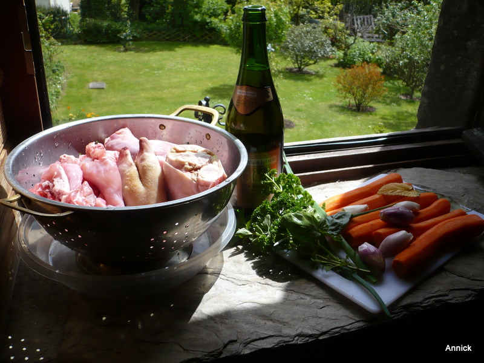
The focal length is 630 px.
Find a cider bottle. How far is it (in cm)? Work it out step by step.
Location: (255, 111)
Edge pixels: (255, 5), (255, 207)
Size in the image = 207 − 5 = 202 px
Real size ≈ 28.1 cm
Distance = focal length × real size / size in the image = 630 × 28.1 / 202 = 87.6 cm
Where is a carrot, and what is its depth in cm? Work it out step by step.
Location: (420, 214)
Edge pixels: (346, 226), (448, 201)
Size in the image = √((448 − 346)² + (226 − 201)²) = 105 px
Real size ≈ 14.7 cm
Distance = focal length × real size / size in the image = 630 × 14.7 / 105 = 88.2 cm
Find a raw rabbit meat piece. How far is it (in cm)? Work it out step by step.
Location: (134, 144)
Edge pixels: (105, 139), (169, 150)
Size in the image = √((169 − 105)² + (150 − 139)²) = 65 px
Real size ≈ 8.1 cm
Distance = focal length × real size / size in the image = 630 × 8.1 / 65 = 78.5 cm
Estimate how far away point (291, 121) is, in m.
1.041
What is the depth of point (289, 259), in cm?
82.4
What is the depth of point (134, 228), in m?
0.653
